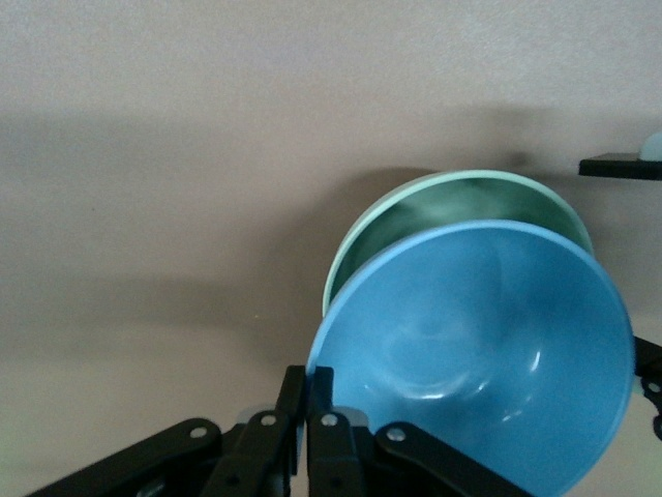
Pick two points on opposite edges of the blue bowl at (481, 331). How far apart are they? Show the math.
Physical span ≈ 12.7 cm
Edge pixels: (344, 285), (629, 396)
Apparent span = √((629 − 344)² + (396 − 285)²) = 306 px
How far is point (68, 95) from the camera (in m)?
0.195
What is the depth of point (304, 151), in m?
0.212
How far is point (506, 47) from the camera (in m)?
0.199
